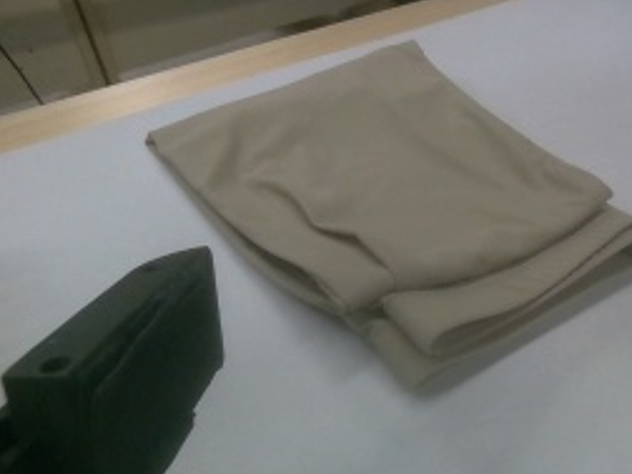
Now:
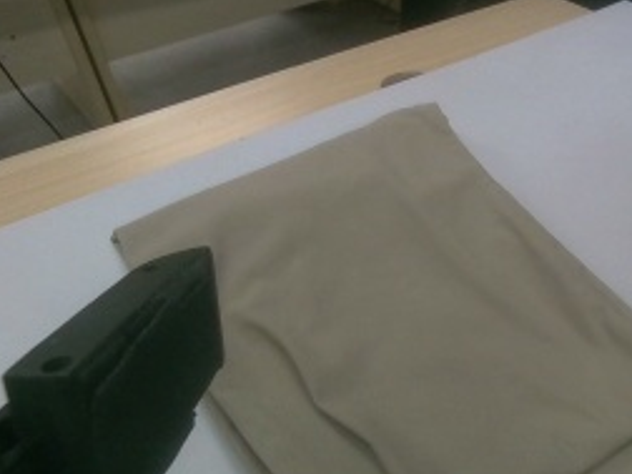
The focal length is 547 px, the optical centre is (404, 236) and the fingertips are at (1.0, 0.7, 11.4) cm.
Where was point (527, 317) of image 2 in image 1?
[482, 172]
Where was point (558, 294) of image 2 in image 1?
[506, 156]
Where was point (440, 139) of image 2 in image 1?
[416, 64]
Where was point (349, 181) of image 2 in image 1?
[342, 92]
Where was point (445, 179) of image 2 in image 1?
[419, 88]
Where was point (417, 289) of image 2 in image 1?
[395, 159]
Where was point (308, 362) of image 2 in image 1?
[308, 203]
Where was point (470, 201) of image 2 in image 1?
[438, 102]
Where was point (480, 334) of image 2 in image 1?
[443, 184]
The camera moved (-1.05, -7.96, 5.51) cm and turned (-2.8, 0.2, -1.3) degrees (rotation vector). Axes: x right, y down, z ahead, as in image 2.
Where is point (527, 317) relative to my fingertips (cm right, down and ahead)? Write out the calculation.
Same point in image 1: (482, 172)
Lens distortion: small
Corrected for the turn = (482, 172) rotated by (2.8, -0.2, 1.3) degrees = (482, 147)
Disparity in y = 147 - 317 = -170 px
Pixels from centre = 147 - 236 = -89 px
Depth = (focal length * move down - pixels from centre * move ahead) / disparity = (547 * (-7.96) - (-89) * 5.51) / (-170) = (-4354.12 - (-490.39)) / (-170) = -3863.73 / (-170) = 22.7 cm
Right of the camera = (x - centre x) * depth / focal length = (527 - 404) * 22.7 / 547 = 5.1 cm
Down from the camera = (y - centre y) * depth / focal length = (317 - 236) * 22.7 / 547 = 3.4 cm
From the fingertips = (right, down, depth) - fingertips = (5.1, 3.4, 22.7) - (1.0, 0.7, 11.4) = (4.1, 2.7, 11.3) cm
Would the fingertips close on that exact spot? no
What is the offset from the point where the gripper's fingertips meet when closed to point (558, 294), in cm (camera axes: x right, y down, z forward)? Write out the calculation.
Same point in image 1: (506, 156)
Lens distortion: small
Corrected for the turn = (506, 156) rotated by (2.8, -0.2, 1.3) degrees = (507, 131)
Disparity in y = 131 - 294 = -163 px
Pixels from centre = 131 - 236 = -105 px
Depth = (focal length * move down - pixels from centre * move ahead) / disparity = (547 * (-7.96) - (-105) * 5.51) / (-163) = (-4354.12 - (-578.55)) / (-163) = -3775.57 / (-163) = 23.2 cm
Right of the camera = (x - centre x) * depth / focal length = (558 - 404) * 23.2 / 547 = 6.5 cm
Down from the camera = (y - centre y) * depth / focal length = (294 - 236) * 23.2 / 547 = 2.5 cm
From the fingertips = (right, down, depth) - fingertips = (6.5, 2.5, 23.2) - (1.0, 0.7, 11.4) = (5.5, 1.8, 11.8) cm
Would the fingertips close on that exact spot? no
